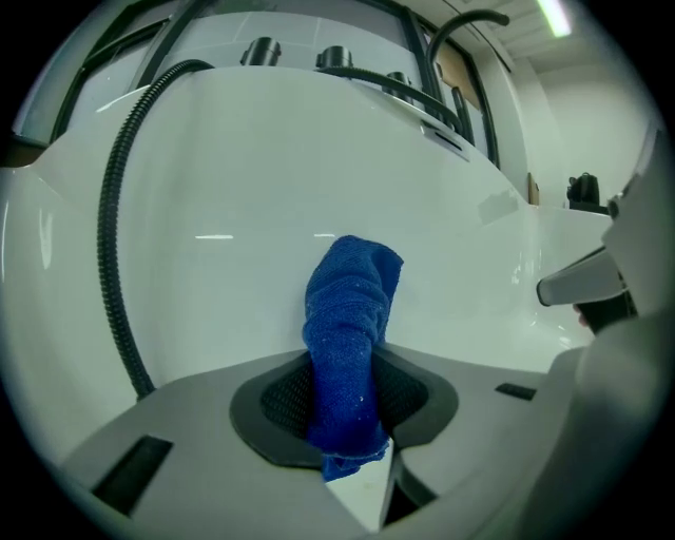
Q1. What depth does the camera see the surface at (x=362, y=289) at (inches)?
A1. 3.9 in

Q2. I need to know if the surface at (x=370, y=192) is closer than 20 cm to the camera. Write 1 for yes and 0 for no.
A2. 1

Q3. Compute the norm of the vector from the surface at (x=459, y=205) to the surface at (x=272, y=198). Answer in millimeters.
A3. 207 mm

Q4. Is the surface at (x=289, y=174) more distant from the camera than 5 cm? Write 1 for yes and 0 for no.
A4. 1

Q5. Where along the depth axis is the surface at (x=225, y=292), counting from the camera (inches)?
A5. 3.4 in

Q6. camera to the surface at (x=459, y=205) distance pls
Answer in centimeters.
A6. 16.2 cm

